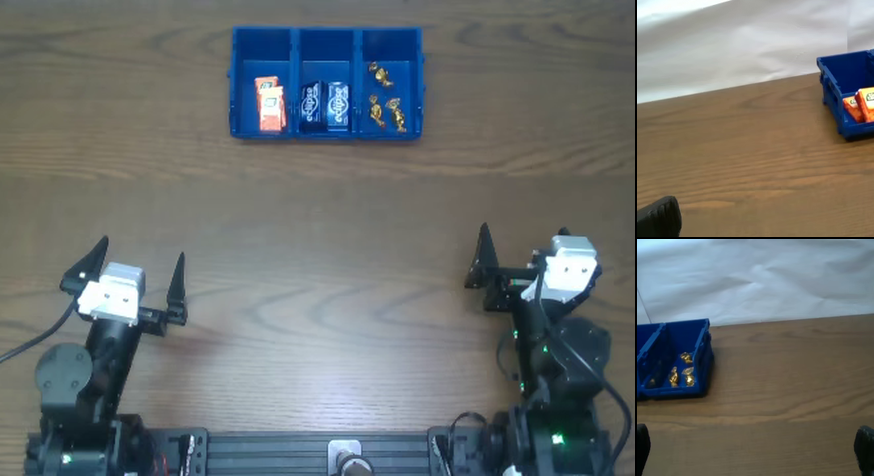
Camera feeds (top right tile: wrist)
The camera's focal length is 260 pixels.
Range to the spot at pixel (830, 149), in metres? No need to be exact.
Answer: 0.37
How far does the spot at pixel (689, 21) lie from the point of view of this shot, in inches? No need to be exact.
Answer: 22
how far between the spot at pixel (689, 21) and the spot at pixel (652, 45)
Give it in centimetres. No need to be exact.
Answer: 9
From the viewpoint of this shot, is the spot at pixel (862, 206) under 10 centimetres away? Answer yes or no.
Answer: no
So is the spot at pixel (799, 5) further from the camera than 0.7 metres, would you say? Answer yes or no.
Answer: no
